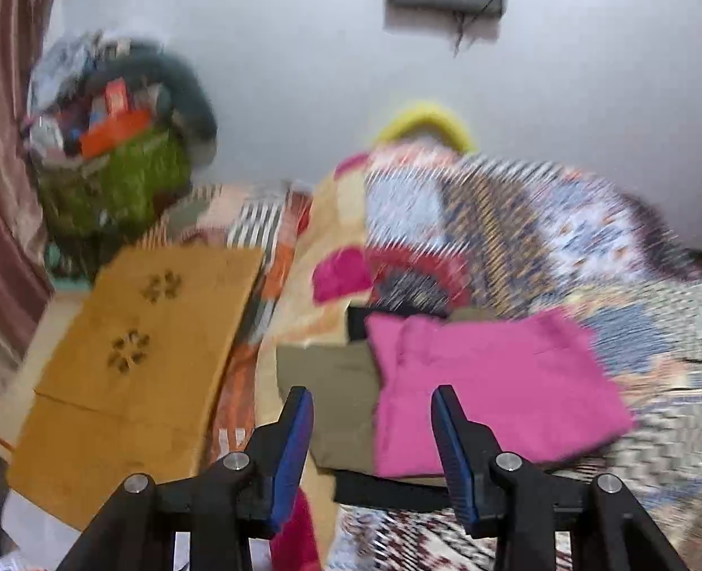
### I want to know how far the olive-green folded garment at pixel <330, 390> is from the camera.
(a) 32.7 cm
(b) 56.5 cm
(c) 18.9 cm
(d) 10.9 cm
(a)

### Measure pixel <391, 280> to the folded bright pink pants at pixel <490, 390>, straight line.
(a) 20.7 cm
(b) 30.7 cm
(c) 9.4 cm
(d) 13.9 cm
(a)

### Measure the olive-green folded garment at pixel <330, 390> to pixel <154, 139>, straight line.
(a) 265.1 cm
(b) 123.6 cm
(b)

